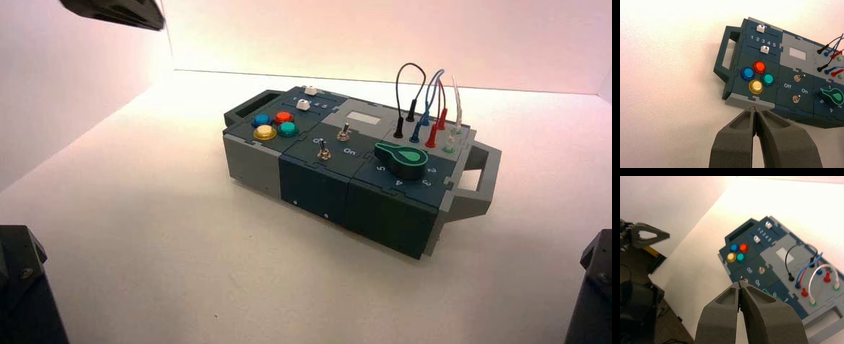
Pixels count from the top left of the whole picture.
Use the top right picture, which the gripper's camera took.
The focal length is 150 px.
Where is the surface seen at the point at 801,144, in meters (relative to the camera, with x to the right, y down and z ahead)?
(0.033, 0.029, 0.069)

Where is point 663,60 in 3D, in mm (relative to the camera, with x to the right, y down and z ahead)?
(-170, -58, 391)

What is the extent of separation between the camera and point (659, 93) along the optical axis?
364mm

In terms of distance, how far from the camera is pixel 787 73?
0.354 metres

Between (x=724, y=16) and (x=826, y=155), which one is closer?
(x=826, y=155)

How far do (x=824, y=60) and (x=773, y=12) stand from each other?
0.826ft

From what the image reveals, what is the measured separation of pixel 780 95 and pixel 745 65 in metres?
0.105

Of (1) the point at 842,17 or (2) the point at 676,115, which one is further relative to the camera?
(1) the point at 842,17

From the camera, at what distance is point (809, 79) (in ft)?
1.186

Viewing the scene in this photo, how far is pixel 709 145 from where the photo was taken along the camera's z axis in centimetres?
35.2

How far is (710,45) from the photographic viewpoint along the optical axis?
432mm

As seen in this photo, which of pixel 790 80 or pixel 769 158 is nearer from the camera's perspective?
pixel 769 158

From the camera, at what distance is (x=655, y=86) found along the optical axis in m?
0.368

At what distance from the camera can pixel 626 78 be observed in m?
0.361

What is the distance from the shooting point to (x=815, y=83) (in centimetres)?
36.2

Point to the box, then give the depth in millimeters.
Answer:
(797, 42), 392 millimeters

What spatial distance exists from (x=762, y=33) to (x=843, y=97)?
25.1cm

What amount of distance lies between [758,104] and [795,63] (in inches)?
5.87
